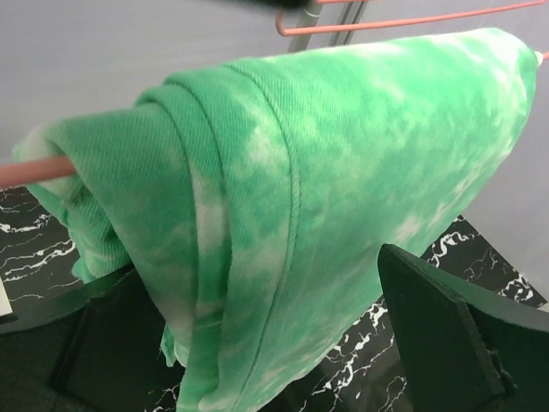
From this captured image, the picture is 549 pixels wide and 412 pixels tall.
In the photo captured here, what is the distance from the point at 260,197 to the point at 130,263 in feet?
0.161

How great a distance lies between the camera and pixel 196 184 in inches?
3.32

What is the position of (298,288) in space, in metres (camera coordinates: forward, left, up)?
(0.119, -0.008, -0.027)

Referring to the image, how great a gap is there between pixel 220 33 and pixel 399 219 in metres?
0.560

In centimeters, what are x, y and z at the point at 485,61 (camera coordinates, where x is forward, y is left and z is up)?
(14.5, -8.6, 5.9)

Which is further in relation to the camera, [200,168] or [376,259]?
[376,259]

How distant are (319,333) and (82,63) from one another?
512mm

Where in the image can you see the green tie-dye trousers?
(352, 155)

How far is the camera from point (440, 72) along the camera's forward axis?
12.9 cm

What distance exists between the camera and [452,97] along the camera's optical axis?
0.128m

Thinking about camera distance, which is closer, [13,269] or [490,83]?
[490,83]

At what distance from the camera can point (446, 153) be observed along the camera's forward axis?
5.21 inches

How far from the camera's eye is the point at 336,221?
110mm

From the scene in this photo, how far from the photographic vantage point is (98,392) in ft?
0.284

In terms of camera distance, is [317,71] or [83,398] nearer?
[83,398]

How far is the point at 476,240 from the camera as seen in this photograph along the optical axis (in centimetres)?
66.7

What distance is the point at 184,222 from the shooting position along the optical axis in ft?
0.289

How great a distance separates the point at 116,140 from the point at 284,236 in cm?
4.8
